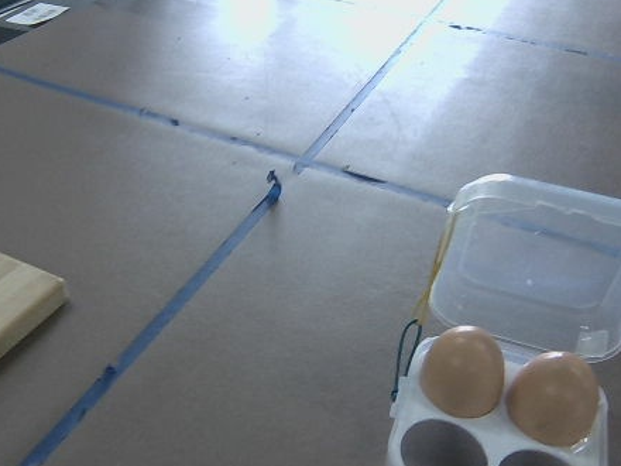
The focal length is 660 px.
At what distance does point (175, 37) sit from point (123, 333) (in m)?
0.579

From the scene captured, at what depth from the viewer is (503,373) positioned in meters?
0.336

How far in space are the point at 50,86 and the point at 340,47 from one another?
1.226 ft

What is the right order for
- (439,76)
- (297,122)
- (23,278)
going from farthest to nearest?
(439,76) → (297,122) → (23,278)

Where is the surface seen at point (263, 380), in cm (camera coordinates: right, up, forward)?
(-2.7, -8.3, 36.7)

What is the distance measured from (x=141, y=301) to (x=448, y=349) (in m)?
0.200

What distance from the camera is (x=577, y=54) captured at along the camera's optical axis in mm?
905

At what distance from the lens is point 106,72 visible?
0.757 m

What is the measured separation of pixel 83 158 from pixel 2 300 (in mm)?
214

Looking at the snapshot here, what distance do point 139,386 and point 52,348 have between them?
0.064m

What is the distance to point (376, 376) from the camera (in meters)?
0.376

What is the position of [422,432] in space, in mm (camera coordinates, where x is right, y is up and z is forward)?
(57, -101, 331)

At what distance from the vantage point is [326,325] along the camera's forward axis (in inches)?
16.14

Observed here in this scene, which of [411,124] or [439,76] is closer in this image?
[411,124]

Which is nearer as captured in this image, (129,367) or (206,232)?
(129,367)

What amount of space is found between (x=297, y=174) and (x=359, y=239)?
0.113m

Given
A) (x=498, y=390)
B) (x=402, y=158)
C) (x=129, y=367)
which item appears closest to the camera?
(x=498, y=390)

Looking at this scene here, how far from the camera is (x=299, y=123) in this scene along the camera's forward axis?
2.198 ft

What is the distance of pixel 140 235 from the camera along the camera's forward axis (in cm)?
48.6

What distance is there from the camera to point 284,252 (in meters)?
0.477

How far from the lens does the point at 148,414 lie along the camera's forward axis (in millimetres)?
342

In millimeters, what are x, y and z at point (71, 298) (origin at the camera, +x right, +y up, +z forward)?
(-155, -43, 422)

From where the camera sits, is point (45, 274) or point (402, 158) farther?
point (402, 158)
